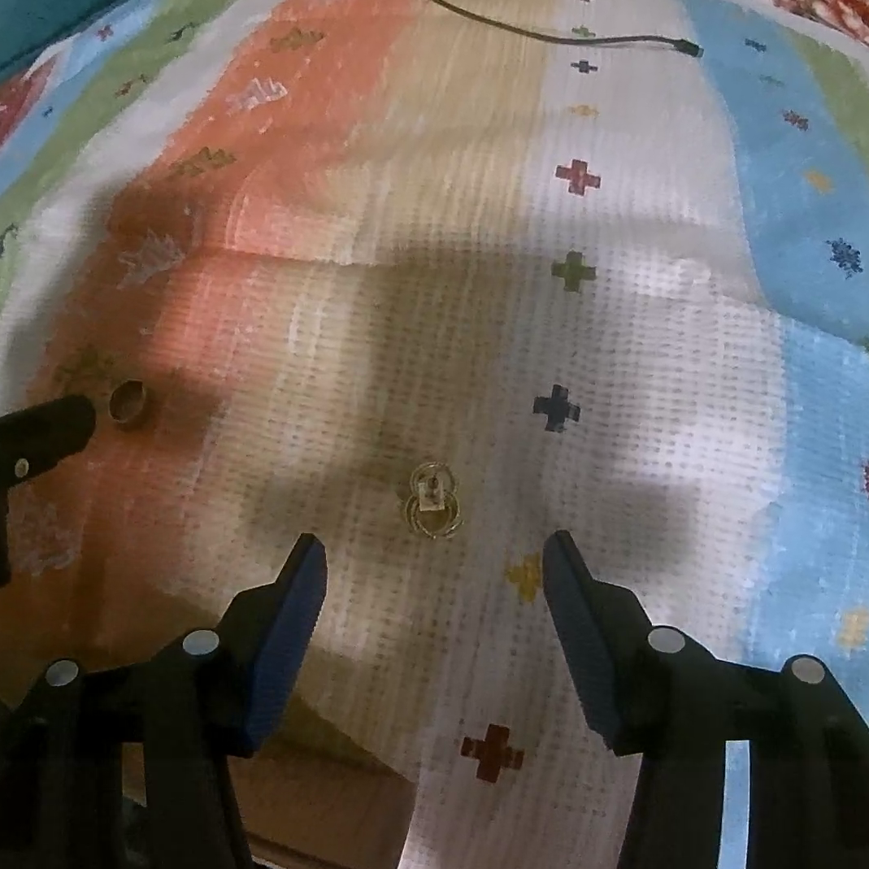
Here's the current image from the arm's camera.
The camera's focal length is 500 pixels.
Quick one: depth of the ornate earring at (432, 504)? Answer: The depth is 15.9 centimeters.
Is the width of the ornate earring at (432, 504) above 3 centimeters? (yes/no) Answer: No.
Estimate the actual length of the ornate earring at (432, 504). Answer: Estimated 2.5 centimeters.
